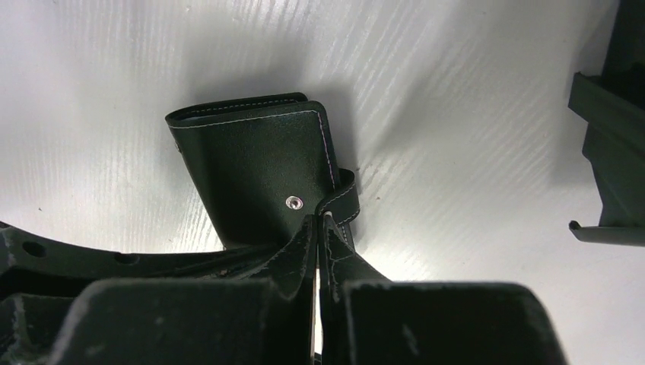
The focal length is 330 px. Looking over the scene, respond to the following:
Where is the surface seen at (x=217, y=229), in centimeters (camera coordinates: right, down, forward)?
(-6.2, 2.7, 19.6)

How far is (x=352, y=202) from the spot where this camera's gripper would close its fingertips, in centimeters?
2.6

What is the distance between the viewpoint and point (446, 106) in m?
0.147

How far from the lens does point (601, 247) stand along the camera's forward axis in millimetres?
171

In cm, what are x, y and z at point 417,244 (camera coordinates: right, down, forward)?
(5.6, 3.5, 19.2)

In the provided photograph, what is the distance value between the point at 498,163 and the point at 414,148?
0.132ft

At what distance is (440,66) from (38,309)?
164 millimetres

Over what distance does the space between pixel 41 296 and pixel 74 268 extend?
19mm

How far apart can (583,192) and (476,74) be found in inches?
3.18

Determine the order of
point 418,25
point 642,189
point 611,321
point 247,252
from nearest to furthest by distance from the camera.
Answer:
point 642,189
point 418,25
point 247,252
point 611,321

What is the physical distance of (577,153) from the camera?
5.80 inches

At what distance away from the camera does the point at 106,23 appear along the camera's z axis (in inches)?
6.07

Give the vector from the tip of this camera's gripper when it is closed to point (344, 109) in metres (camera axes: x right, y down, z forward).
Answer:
(0.013, -0.052, 0.006)

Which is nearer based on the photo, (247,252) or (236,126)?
(236,126)

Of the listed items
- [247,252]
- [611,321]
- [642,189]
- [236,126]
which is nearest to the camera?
[642,189]

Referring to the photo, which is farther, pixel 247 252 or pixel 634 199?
pixel 247 252

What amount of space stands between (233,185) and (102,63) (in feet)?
0.296

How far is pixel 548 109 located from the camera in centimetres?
13.9

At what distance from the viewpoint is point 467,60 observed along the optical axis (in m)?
0.135

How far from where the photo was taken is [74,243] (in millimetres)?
251

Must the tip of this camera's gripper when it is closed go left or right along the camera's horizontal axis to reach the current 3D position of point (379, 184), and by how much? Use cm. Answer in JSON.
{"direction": "right", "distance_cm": 3.2}

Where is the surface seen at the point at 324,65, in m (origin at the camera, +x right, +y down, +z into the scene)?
(0.002, -0.053, 0.147)

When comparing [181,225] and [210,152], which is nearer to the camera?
[210,152]

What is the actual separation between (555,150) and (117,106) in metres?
0.221

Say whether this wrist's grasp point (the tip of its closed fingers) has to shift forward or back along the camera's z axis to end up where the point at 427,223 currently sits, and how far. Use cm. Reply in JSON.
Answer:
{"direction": "forward", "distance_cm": 3.3}

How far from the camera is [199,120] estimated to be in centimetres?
15.5

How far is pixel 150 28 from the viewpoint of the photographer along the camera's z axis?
152 mm
